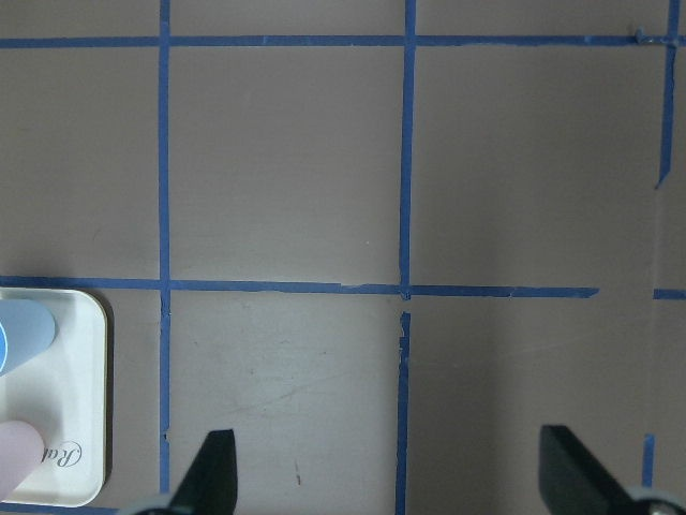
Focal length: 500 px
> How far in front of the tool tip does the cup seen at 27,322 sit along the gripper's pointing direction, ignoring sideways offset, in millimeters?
297 mm
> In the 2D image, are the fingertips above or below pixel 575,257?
below
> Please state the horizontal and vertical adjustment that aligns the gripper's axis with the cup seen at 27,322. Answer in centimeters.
30.8 cm to the left, then 3.3 cm down
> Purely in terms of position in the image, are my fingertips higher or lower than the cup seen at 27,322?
lower
